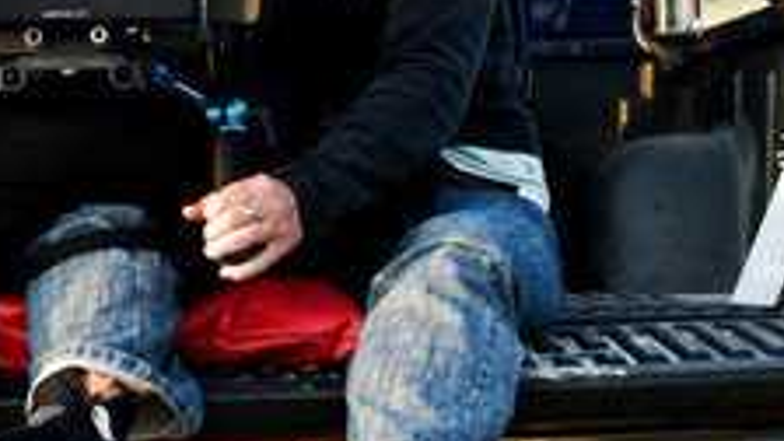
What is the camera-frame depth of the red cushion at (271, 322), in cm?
332.8
